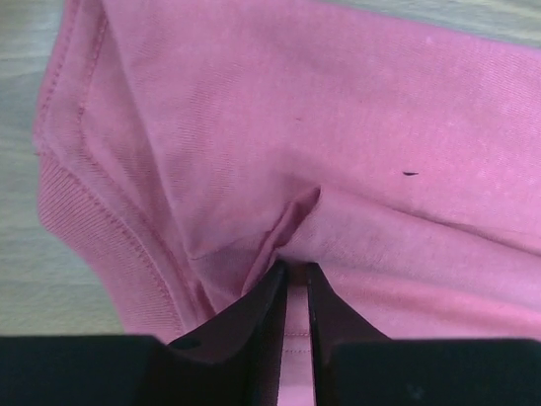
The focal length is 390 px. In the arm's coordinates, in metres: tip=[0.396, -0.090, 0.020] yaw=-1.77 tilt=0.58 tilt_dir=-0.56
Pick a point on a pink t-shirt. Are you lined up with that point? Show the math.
Pink t-shirt: at (436, 109)
Where the gripper would land: (294, 270)
Error right in the picture ~ 0.054 m
Error up in the picture ~ 0.059 m
Picture right, in the arm's axes = (cos(yaw), sin(yaw)) = (cos(-1.77), sin(-1.77)) = (-0.198, -0.980)
Picture up, in the arm's axes = (-sin(yaw), cos(yaw)) = (0.980, -0.198)
Move = error right * picture right + error up * picture up = 0.054 * (-0.198, -0.980) + 0.059 * (0.980, -0.198) = (0.047, -0.065) m
Goal = tip + move = (0.396, -0.090) + (0.047, -0.065) = (0.443, -0.155) m
Length of the move = sqrt(0.047**2 + (-0.065)**2) = 0.080 m
Lined up (within 0.02 m)? 0.080 >= 0.02, so no
